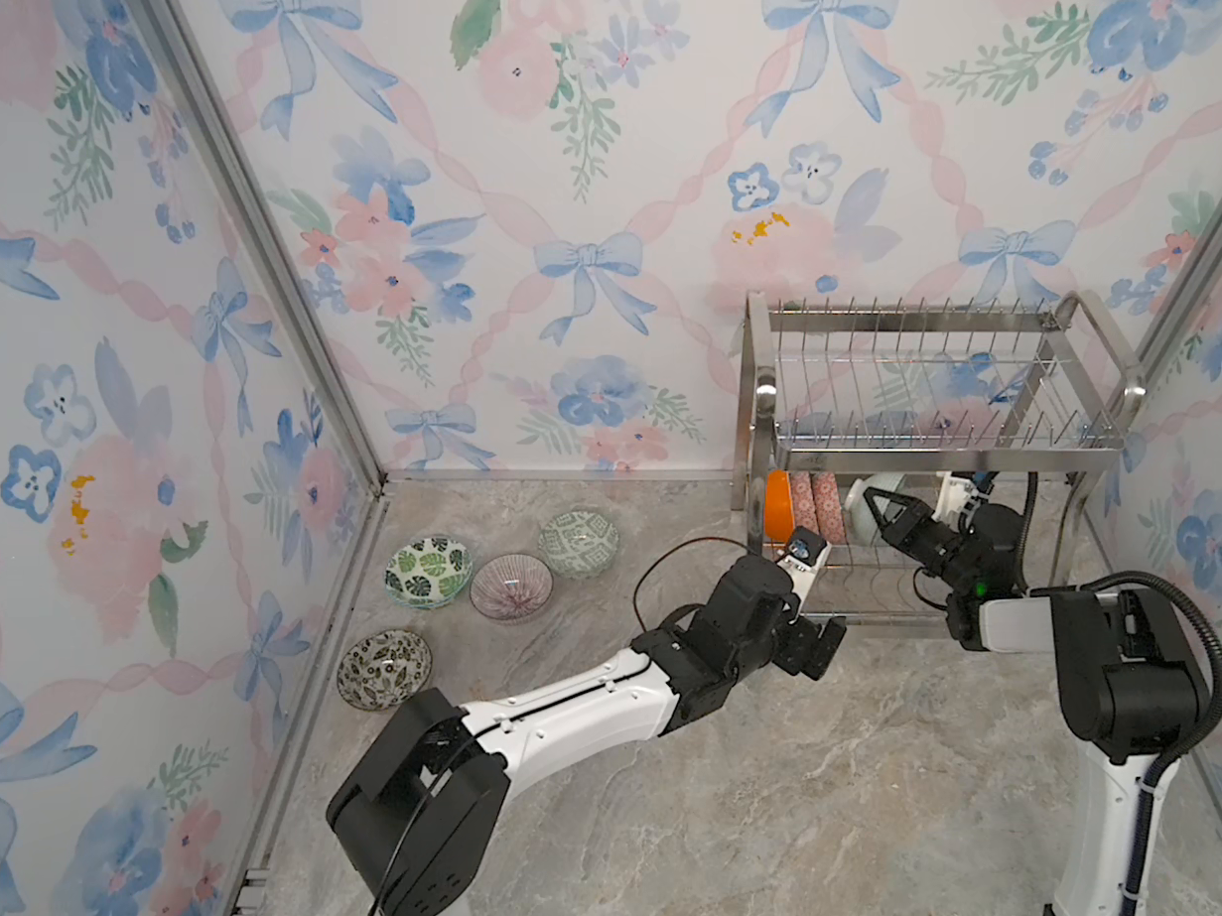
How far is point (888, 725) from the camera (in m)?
0.953
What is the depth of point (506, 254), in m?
0.978
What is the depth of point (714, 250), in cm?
98.0
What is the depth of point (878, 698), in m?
0.979
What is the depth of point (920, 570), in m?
0.943
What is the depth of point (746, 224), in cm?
94.9
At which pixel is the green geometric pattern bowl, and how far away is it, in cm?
(573, 543), 111.8 cm
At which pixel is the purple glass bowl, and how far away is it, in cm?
(510, 586), 106.6 cm
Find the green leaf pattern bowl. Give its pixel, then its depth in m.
(426, 572), 1.084 m
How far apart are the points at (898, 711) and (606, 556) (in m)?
0.465
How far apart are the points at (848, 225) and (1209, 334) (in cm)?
50.5
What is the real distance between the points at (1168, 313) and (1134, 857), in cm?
75.9
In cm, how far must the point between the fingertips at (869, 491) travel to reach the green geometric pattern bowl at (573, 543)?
43.8
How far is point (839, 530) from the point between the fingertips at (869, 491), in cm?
7.0
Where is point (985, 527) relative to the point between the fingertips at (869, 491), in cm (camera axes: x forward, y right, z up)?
-17.6, 8.7, -5.5
